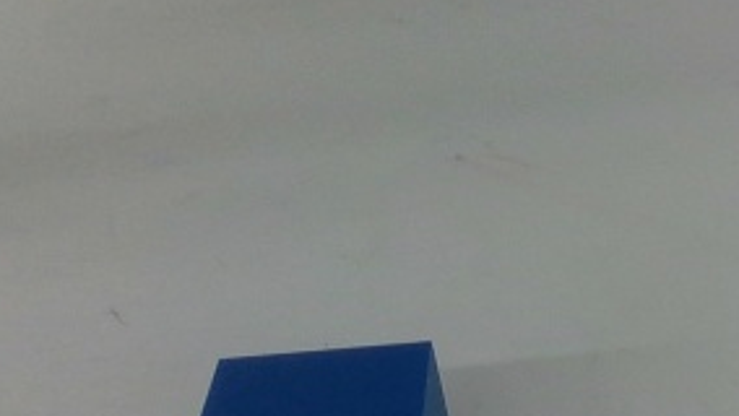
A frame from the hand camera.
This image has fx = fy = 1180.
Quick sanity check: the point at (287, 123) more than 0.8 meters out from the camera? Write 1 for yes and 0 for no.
0
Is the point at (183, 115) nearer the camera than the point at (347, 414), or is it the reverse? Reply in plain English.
Going with the point at (347, 414).
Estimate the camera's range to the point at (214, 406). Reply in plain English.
Around 0.274 meters.
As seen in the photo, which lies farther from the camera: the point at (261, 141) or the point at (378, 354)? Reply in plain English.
The point at (261, 141), it's more distant.
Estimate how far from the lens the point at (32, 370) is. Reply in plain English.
Looks like 0.386 meters.
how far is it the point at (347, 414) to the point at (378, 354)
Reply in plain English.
They're about 0.021 meters apart.
